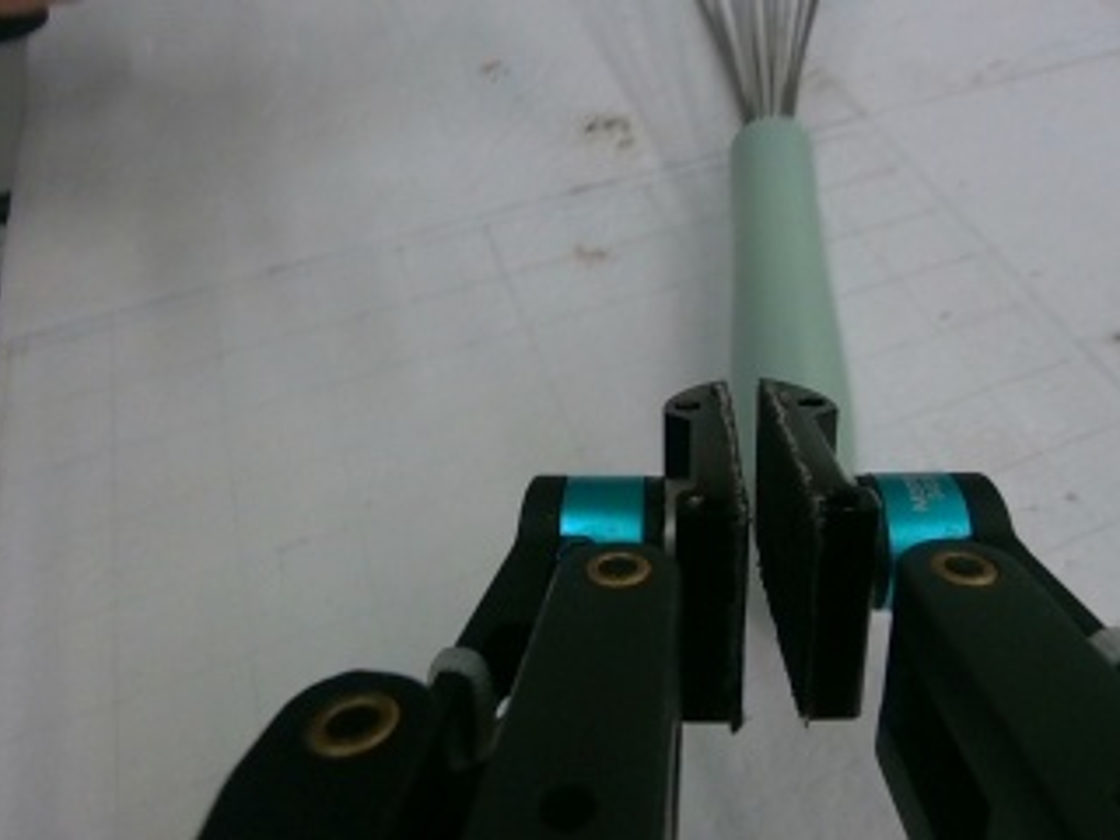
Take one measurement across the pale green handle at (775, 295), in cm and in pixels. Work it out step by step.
Physical span: about 2.2 cm
Edge pixels: (738, 298), (832, 292)
Apparent span = sqrt((832 - 738)^2 + (298 - 292)^2) = 94 px
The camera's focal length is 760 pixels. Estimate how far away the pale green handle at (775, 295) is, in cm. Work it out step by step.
Depth = focal length * physical span / apparent span = 760 * 2.2 / 94 = 17.8 cm
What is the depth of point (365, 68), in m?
0.26
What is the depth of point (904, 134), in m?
0.24
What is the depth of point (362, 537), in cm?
15.7
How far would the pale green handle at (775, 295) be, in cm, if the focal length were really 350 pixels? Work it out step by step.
Depth = focal length * physical span / apparent span = 350 * 2.2 / 94 = 8.2 cm
